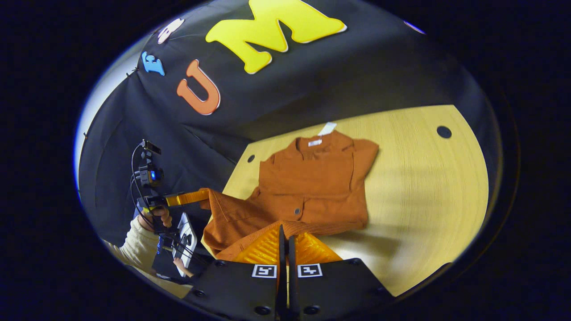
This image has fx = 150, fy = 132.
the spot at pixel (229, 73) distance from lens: 38.5 centimetres
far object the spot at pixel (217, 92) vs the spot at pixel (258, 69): the spot at pixel (217, 92)
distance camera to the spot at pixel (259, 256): 8.2 centimetres
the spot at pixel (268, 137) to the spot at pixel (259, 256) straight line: 71.8 centimetres
